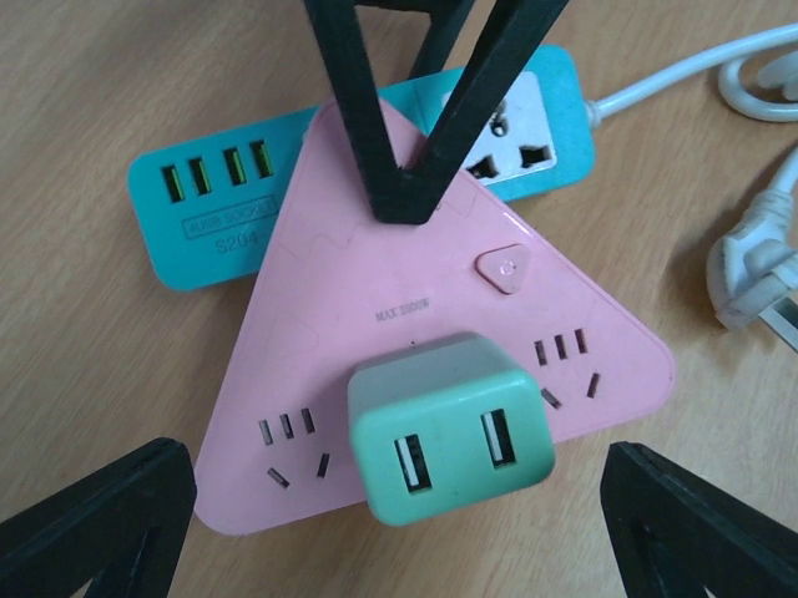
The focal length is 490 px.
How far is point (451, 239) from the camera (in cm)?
14.3
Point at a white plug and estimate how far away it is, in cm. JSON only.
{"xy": [752, 267], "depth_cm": 16.0}
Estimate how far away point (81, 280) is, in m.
0.20
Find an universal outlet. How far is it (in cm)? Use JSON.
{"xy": [353, 289], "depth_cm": 14.3}
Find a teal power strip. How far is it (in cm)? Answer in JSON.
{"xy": [206, 193], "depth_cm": 17.1}
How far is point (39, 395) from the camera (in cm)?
19.0
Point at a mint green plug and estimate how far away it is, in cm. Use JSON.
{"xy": [450, 435], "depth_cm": 9.7}
